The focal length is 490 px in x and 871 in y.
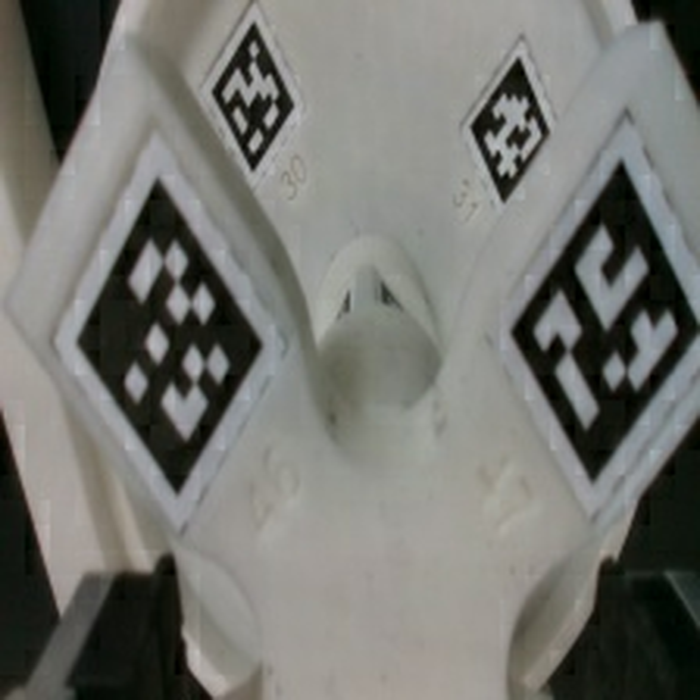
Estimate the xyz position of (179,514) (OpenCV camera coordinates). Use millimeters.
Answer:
(-28, 15, 79)

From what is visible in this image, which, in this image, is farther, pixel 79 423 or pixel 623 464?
pixel 79 423

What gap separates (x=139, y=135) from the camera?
0.228 ft

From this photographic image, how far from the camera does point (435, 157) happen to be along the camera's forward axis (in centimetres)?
17.5

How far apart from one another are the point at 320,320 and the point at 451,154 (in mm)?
57

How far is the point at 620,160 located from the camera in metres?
0.069

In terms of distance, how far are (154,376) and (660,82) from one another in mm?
76

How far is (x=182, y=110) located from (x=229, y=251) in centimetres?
1.3

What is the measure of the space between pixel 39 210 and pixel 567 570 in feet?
0.689

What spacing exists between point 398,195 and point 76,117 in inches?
4.56

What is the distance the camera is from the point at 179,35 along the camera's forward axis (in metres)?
0.167

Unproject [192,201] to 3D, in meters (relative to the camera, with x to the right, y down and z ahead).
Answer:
(-0.023, -0.012, 0.071)

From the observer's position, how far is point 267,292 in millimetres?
72

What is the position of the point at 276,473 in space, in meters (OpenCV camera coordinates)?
(-0.012, 0.011, 0.077)

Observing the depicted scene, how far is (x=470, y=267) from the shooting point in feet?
0.595

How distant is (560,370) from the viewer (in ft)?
0.243

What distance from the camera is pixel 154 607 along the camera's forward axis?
71 millimetres

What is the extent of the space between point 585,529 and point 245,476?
0.054m

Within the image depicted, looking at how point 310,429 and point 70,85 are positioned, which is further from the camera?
point 70,85

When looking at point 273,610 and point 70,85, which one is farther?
point 70,85

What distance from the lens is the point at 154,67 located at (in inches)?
2.71
